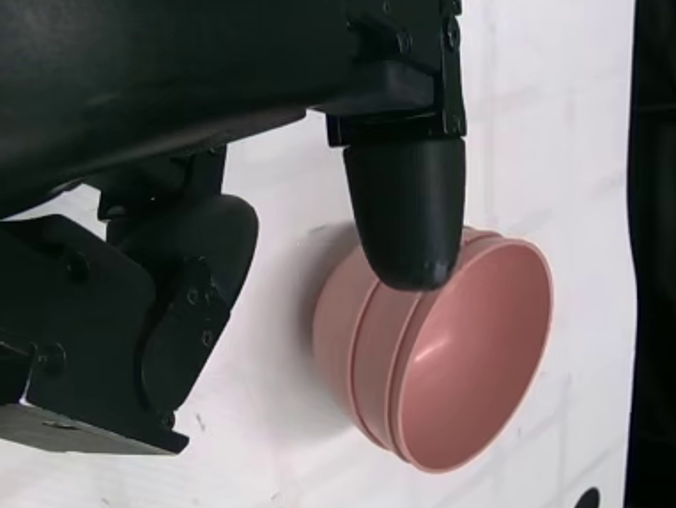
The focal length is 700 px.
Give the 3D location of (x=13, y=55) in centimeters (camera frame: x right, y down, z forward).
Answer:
(-2.8, -1.7, 6.2)

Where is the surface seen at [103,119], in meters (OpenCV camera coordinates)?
(-0.023, -0.013, 0.069)

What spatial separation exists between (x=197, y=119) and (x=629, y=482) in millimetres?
1148

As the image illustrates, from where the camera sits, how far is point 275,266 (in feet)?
1.14

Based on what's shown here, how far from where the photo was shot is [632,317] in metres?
0.65

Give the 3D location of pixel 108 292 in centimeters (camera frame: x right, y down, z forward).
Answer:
(-3.2, 0.5, 9.8)

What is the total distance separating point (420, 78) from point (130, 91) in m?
0.07

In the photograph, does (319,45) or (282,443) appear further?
(282,443)

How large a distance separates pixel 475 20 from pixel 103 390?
1.189 ft

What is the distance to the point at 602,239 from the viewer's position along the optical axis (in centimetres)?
57.1

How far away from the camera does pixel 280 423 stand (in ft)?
1.23

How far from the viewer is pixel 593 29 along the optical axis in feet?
1.61

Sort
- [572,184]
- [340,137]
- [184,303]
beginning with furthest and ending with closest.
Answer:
[572,184], [340,137], [184,303]

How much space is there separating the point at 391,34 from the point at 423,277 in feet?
0.16

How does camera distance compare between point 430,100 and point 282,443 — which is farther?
point 282,443

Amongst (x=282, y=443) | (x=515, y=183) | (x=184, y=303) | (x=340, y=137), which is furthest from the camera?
(x=515, y=183)

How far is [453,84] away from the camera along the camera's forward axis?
0.13 meters

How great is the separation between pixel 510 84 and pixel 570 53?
0.234 ft

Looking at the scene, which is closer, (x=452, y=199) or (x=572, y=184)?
(x=452, y=199)

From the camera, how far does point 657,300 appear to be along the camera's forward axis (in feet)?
3.18

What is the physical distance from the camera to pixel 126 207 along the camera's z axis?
0.435 feet

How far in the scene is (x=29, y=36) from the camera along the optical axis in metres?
0.06
